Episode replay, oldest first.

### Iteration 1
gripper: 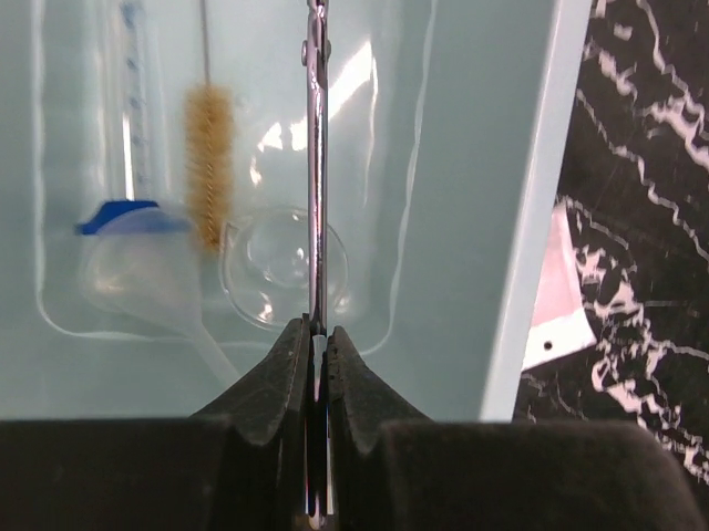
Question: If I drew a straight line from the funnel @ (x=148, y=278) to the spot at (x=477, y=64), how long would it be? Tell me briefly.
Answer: The distance is about 19.1 centimeters.

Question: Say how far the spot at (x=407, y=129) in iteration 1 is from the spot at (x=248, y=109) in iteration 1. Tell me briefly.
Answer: Estimated: 8.7 centimeters.

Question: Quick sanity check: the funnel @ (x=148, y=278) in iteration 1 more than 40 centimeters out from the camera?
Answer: no


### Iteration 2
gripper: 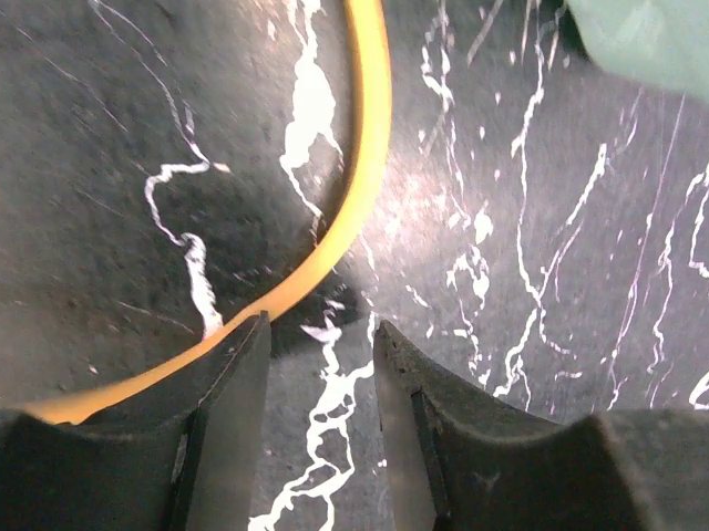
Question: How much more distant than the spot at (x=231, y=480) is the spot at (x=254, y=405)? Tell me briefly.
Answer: My estimate is 2.6 centimeters.

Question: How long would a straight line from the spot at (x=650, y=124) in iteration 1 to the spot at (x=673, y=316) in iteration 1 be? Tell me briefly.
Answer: About 12.8 centimeters, straight-line.


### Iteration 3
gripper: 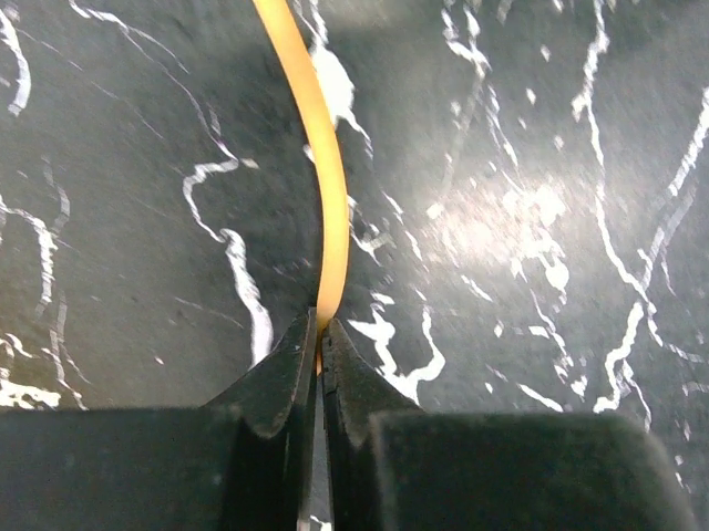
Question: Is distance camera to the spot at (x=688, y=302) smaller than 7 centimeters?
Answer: no

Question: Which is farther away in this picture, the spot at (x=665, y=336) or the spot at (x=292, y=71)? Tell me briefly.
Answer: The spot at (x=665, y=336) is farther.

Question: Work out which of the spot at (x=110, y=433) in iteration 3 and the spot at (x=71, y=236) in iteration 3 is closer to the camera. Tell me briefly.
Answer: Looks like the spot at (x=110, y=433) in iteration 3.


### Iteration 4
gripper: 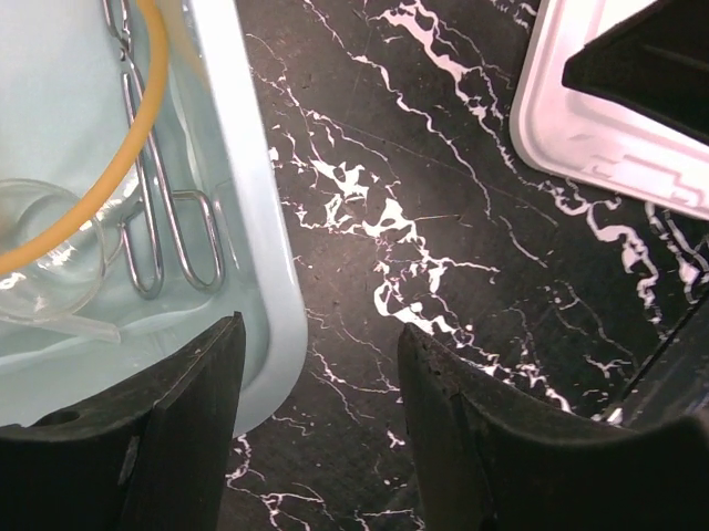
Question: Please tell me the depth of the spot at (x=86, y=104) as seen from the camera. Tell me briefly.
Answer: The camera is 23.7 centimeters from the spot at (x=86, y=104).

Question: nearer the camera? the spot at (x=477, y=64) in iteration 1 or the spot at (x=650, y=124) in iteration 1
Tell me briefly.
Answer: The closer one is the spot at (x=477, y=64) in iteration 1.

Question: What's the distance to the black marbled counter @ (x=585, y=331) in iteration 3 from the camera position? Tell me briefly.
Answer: Close to 15.4 centimeters.

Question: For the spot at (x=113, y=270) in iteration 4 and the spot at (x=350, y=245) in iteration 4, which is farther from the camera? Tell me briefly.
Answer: the spot at (x=350, y=245) in iteration 4

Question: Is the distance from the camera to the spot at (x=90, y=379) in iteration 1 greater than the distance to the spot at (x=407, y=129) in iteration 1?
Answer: no

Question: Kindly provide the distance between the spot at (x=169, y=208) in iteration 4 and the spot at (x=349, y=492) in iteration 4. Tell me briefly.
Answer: Roughly 21.9 centimeters in a straight line.

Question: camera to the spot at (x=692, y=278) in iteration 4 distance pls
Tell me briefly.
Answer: Looks like 39.3 centimeters.

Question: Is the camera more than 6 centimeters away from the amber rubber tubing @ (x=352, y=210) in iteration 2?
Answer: yes

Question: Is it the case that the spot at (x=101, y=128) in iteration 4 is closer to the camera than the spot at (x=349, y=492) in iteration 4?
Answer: yes

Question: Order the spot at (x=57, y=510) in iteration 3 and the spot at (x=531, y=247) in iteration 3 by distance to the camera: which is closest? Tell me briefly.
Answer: Should be the spot at (x=57, y=510) in iteration 3.

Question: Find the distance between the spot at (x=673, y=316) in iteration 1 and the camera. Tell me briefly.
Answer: The camera is 33.0 centimeters from the spot at (x=673, y=316) in iteration 1.

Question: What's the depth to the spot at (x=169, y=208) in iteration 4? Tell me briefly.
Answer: 25.3 centimeters or so.

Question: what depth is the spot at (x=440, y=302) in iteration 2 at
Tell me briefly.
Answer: The depth is 16.8 centimeters.

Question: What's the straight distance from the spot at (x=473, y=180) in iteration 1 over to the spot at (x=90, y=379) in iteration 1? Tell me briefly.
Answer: I get 17.9 centimeters.

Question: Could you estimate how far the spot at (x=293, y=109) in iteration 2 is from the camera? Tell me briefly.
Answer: Somewhere near 12.7 centimeters.

